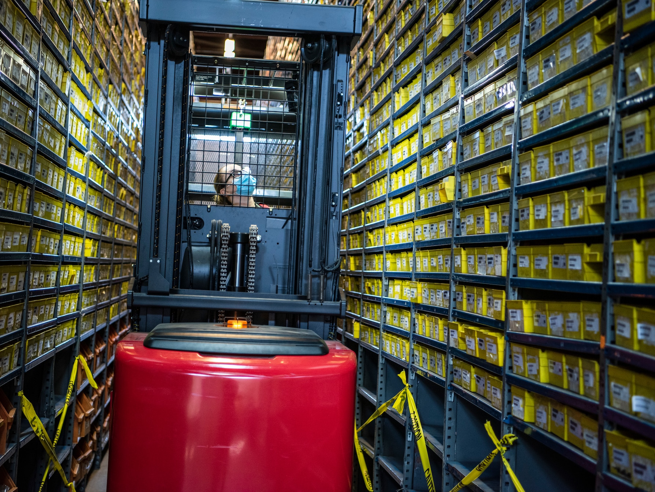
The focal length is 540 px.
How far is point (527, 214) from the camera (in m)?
2.969
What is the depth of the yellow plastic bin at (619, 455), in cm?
215.4
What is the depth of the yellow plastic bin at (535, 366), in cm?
281.4
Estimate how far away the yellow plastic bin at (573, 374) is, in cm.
254.5
